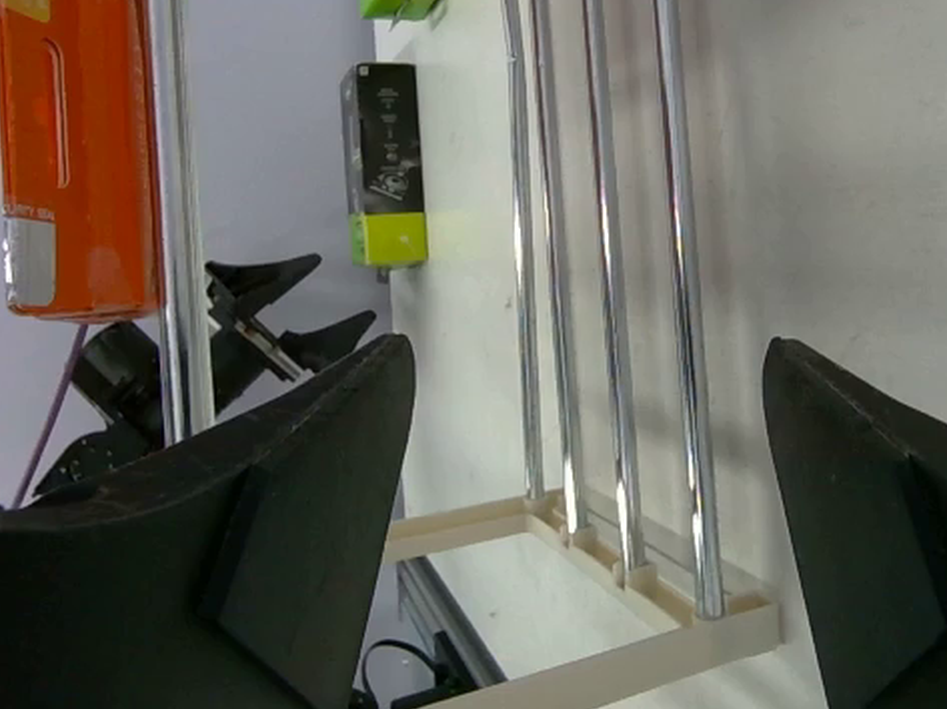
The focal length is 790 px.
1. Suppose a check flags an error unless the shelf bar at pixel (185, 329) sits left of the gripper from the camera's view. Would the check pass?
Yes
2. Should a person facing the camera turn left to look at the shelf bar?
No
3. Which way should the gripper drift, left or right, to bump into the orange box at pixel (69, 55)?
Left
